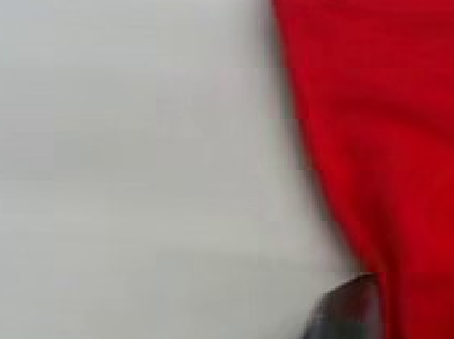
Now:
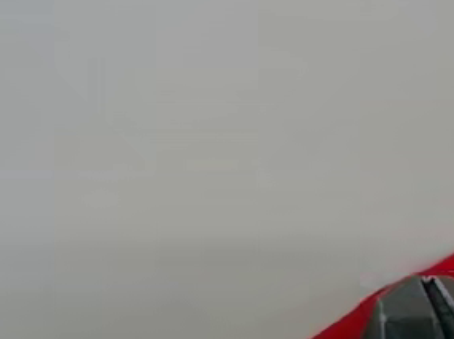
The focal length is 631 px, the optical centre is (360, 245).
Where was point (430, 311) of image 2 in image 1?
on the gripper
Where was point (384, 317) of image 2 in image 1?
on the gripper
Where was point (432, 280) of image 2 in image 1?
on the gripper
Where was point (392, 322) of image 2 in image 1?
on the gripper
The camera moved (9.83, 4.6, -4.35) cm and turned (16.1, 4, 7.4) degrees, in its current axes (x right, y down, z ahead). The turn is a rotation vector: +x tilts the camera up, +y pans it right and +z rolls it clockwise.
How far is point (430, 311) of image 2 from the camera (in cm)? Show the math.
Same point in image 1: it moves with the camera, so can't triangulate
Estimated depth ≈ 7.6 cm
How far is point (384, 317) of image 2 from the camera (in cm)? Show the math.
Same point in image 1: it moves with the camera, so can't triangulate
Estimated depth ≈ 7.3 cm
